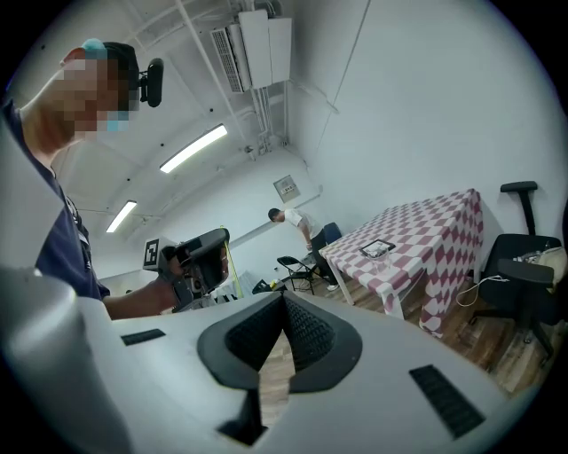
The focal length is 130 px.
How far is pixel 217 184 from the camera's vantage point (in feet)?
10.28

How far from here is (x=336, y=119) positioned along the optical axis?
4.367 feet

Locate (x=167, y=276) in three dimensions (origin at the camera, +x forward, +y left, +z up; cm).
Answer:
(19.0, 21.1, -9.2)

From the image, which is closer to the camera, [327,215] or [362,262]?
[362,262]

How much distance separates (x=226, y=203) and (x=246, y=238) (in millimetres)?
981

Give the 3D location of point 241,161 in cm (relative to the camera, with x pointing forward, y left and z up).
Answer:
(310.1, 105.3, 160.1)

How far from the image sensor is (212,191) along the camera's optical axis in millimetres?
3133

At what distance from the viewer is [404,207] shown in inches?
40.96

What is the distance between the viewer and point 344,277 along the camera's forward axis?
1.98m

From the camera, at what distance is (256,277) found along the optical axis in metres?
3.13

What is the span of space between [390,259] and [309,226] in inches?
56.24

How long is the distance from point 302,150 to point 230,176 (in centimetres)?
185.6

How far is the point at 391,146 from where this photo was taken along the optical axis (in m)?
0.91

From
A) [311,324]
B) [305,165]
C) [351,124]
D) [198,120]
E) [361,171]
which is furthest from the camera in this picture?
[305,165]

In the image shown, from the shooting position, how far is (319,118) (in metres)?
1.61

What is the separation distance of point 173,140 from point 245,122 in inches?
53.50

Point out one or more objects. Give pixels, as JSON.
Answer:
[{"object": "stick", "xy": [230, 262]}]

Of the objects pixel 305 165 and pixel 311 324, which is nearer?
pixel 311 324
